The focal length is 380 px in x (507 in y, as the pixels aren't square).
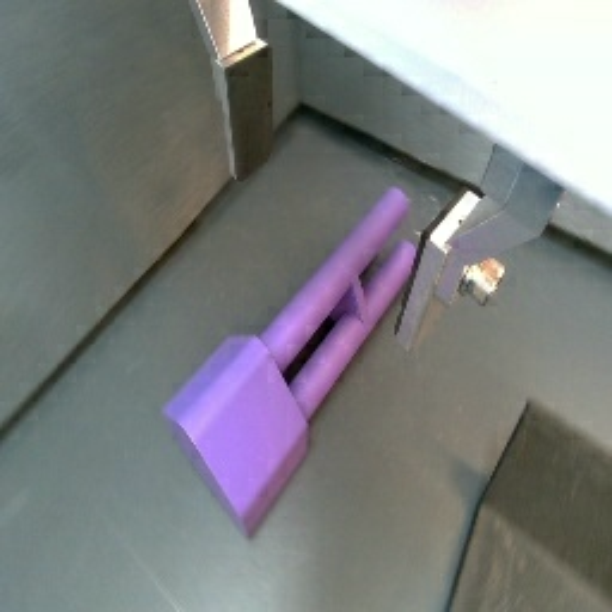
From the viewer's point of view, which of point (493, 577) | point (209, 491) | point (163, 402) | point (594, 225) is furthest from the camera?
point (594, 225)

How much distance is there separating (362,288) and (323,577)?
11.1 centimetres

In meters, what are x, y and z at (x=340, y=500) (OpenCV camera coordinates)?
(0.020, 0.068, 0.175)

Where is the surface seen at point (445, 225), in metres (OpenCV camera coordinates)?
(0.042, -0.018, 0.107)

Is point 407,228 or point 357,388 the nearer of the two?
point 357,388

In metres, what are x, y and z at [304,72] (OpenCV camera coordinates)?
(0.005, -0.143, 0.301)

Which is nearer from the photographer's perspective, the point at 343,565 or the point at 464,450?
the point at 343,565

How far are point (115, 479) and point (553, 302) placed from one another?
25.3 centimetres

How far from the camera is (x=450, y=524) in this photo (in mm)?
168

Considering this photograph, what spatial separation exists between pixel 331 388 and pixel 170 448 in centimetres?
8.5

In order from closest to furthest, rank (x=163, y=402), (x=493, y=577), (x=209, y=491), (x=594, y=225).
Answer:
(x=493, y=577) → (x=209, y=491) → (x=163, y=402) → (x=594, y=225)

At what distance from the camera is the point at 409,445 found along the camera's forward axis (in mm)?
185

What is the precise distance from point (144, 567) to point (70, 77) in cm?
19.6

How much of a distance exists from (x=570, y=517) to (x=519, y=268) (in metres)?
0.120

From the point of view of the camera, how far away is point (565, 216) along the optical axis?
0.231 meters

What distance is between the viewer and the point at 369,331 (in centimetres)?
20.3

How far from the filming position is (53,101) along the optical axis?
0.661 ft

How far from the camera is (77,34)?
20.9 centimetres

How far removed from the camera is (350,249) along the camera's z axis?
7.49 inches

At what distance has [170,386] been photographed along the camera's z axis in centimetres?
20.4

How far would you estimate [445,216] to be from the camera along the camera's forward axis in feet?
0.356

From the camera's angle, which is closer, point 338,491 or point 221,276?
point 338,491

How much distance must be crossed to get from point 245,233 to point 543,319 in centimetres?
18.8
